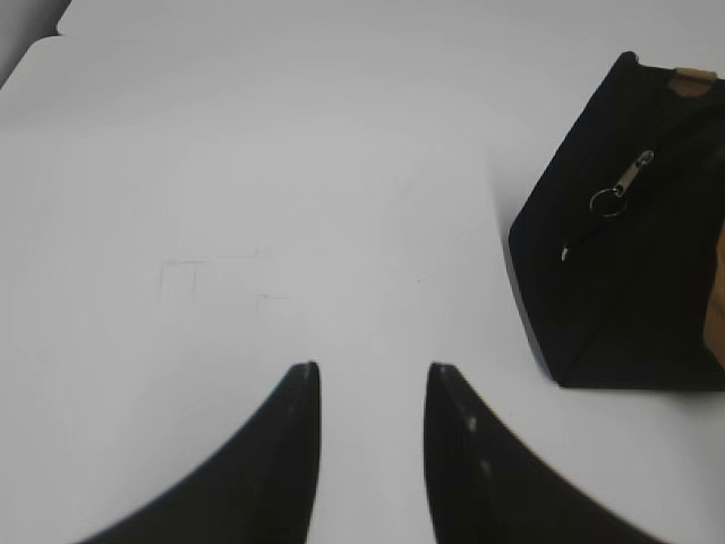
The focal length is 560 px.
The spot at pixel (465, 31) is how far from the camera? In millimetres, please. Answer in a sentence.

It's about 686 mm away.

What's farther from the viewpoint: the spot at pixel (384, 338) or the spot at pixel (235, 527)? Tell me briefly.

The spot at pixel (384, 338).

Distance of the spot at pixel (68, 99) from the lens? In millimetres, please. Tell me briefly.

Depth: 557 mm.

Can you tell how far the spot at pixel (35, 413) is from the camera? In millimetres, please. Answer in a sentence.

It's roughly 335 mm from the lens.

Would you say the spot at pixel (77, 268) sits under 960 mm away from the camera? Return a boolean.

True

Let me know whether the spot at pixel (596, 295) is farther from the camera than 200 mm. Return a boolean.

True

